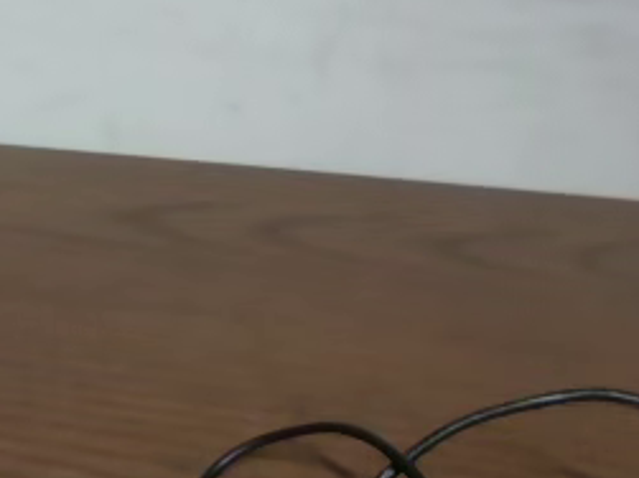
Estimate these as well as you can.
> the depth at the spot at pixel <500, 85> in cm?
62.0 centimeters
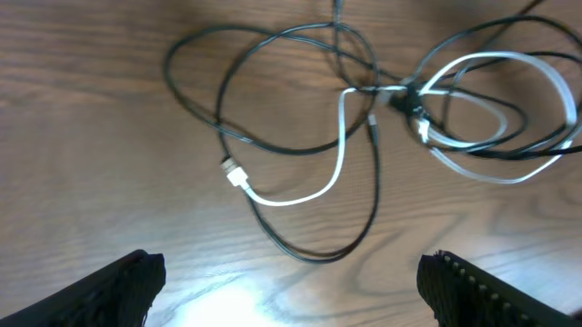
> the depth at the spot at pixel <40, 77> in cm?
24.5 centimeters
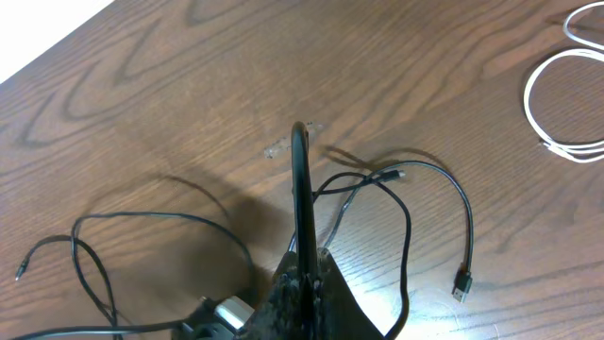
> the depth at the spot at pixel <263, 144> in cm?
39.4 centimeters
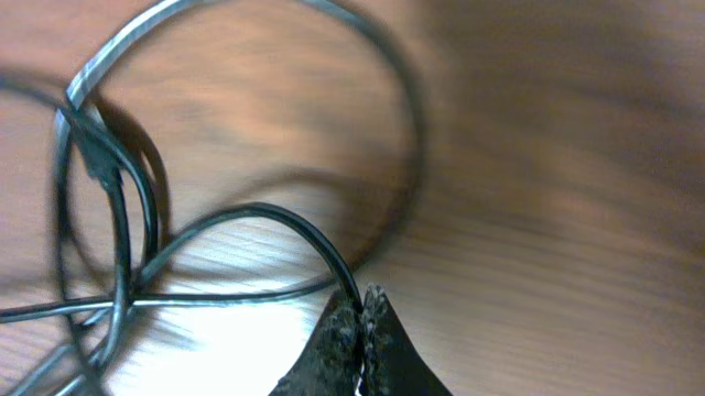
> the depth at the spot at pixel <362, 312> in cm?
8.1 centimeters
